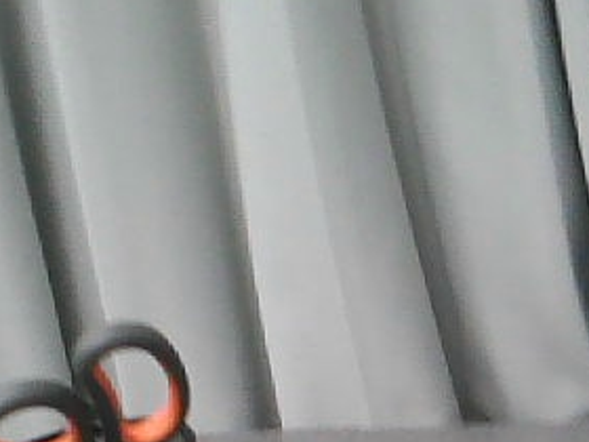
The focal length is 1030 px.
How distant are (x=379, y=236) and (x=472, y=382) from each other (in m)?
0.13

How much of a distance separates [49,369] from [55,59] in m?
0.23

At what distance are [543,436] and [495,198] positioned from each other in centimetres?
16.7

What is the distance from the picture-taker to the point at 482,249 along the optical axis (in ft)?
2.32

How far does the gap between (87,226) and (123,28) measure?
137 mm

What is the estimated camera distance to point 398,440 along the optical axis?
2.145ft

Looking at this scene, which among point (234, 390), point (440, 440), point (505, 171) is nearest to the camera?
point (440, 440)

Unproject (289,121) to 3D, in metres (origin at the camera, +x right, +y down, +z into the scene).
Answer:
(-0.003, -0.065, 0.682)

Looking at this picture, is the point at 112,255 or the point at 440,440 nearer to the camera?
the point at 440,440

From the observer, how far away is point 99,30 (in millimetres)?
711

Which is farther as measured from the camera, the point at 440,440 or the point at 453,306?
the point at 453,306

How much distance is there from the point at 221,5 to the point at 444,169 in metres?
0.18

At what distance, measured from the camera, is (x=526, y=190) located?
2.250 feet

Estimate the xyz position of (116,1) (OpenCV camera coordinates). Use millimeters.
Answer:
(-118, -146, 713)

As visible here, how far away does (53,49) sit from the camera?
0.71m

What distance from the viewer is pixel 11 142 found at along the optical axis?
2.509 ft

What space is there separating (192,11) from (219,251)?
0.17 m

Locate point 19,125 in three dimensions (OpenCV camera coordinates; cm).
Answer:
(-19.9, -6.9, 77.3)

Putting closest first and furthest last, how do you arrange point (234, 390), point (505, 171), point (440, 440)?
1. point (440, 440)
2. point (505, 171)
3. point (234, 390)

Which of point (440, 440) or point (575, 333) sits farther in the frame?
point (575, 333)

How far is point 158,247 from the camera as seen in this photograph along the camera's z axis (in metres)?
0.73

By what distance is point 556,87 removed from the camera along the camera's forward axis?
2.199ft

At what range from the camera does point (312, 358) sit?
0.71 metres
